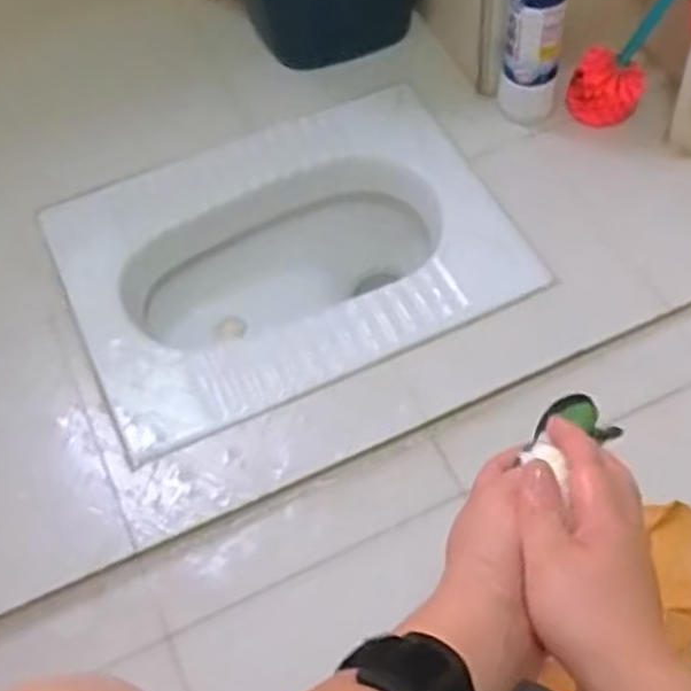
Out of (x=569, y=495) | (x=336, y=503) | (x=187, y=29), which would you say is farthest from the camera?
(x=187, y=29)

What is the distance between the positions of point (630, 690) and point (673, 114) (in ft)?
2.927

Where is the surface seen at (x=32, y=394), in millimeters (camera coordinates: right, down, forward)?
(-329, 53, 1011)

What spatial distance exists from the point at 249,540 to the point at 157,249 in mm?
399

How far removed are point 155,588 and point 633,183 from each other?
70.0cm

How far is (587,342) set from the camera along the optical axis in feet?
3.137

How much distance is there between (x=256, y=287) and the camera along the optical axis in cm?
114.9

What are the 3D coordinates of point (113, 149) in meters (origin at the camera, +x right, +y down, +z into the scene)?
(-0.265, -0.225, 1.092)

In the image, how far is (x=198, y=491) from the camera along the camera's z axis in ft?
2.920

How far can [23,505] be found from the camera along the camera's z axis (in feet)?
3.288

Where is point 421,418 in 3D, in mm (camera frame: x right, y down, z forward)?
(78, 74, 913)

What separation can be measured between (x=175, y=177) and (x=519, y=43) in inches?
17.07

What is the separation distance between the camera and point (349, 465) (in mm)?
901

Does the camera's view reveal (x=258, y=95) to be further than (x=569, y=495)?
Yes

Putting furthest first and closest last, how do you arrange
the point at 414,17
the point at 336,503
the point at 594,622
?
the point at 414,17 → the point at 336,503 → the point at 594,622

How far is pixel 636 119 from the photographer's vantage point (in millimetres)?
1127

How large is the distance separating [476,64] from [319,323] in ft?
1.364

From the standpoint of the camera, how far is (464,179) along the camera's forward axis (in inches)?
42.05

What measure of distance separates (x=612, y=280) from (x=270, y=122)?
1.576 ft

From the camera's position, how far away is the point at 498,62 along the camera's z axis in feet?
3.610

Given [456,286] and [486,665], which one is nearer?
[486,665]

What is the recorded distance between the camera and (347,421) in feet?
2.988
